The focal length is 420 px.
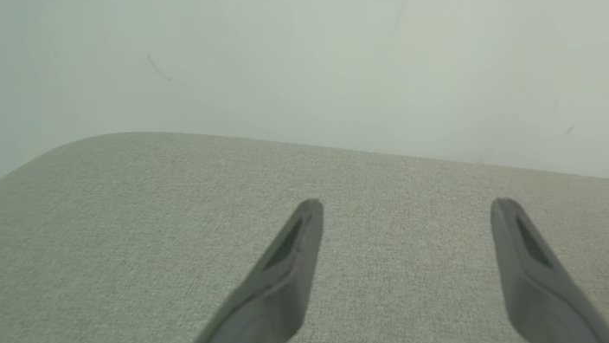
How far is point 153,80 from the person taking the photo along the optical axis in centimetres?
63.5

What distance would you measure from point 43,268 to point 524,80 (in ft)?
1.81

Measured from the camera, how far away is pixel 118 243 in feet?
1.00

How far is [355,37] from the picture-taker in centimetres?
55.9

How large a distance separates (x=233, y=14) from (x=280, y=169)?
10.93 inches

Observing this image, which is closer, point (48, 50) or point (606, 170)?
point (606, 170)

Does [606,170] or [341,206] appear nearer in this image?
[341,206]

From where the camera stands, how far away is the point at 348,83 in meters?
0.58

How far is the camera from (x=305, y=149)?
0.44 metres

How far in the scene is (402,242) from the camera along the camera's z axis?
0.29 m

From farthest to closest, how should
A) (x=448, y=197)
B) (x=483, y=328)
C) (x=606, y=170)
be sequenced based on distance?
(x=606, y=170) > (x=448, y=197) > (x=483, y=328)

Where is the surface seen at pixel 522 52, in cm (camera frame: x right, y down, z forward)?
(28.8, -16.2, 52.0)

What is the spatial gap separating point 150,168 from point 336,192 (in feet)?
0.55

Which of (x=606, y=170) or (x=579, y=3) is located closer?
(x=579, y=3)

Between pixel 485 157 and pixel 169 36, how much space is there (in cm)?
46.4

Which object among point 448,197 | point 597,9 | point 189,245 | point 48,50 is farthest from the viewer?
point 48,50

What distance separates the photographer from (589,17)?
1.592 feet

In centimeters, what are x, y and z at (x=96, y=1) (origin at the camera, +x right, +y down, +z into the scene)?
(-25.8, -21.4, 60.4)

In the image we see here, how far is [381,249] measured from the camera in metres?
0.28

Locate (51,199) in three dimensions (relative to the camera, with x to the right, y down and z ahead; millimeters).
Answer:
(-191, 23, 365)

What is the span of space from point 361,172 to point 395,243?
112mm

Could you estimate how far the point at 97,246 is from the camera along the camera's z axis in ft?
1.00

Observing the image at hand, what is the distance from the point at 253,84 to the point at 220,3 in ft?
0.34
